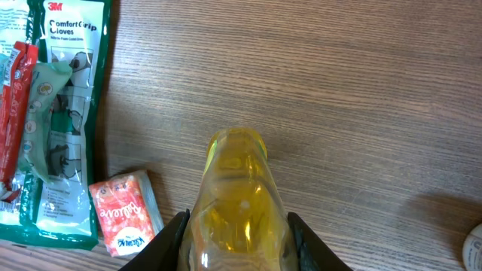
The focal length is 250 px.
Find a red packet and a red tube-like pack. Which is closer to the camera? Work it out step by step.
Red packet: pixel (123, 195), depth ≈ 22.5 cm
Red tube-like pack: pixel (22, 60), depth ≈ 20.5 cm
Comparison: 20.5 < 22.5
Closer: red tube-like pack
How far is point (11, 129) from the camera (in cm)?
20.9
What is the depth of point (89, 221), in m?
0.250
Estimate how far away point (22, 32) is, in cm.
24.4
